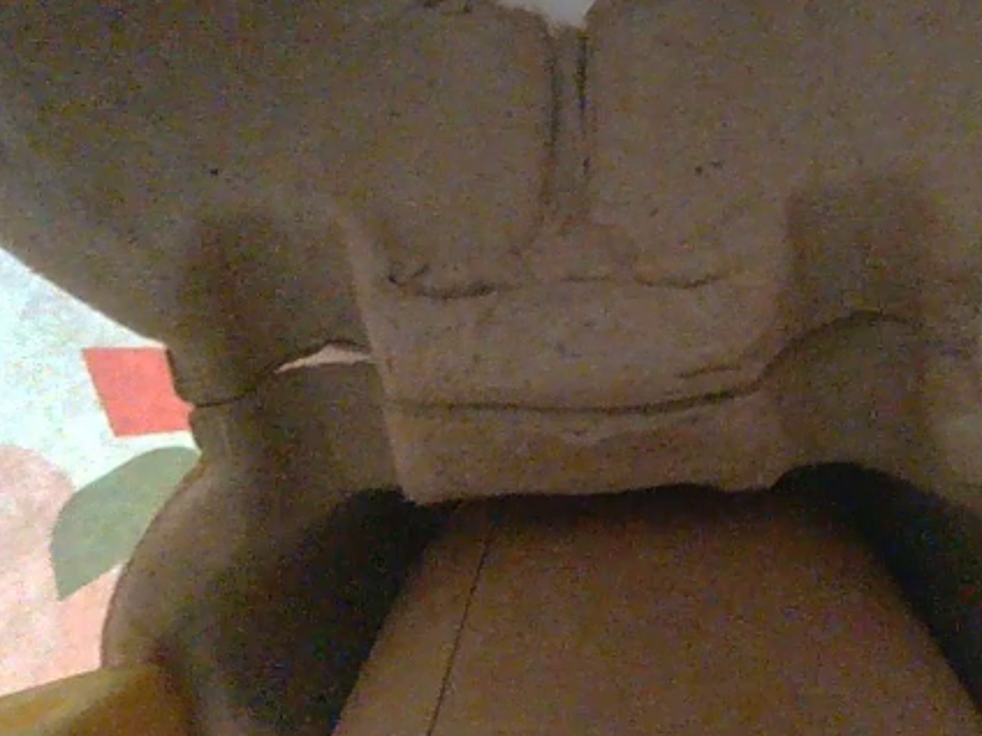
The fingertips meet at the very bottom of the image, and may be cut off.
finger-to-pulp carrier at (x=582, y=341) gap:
3.9 cm.
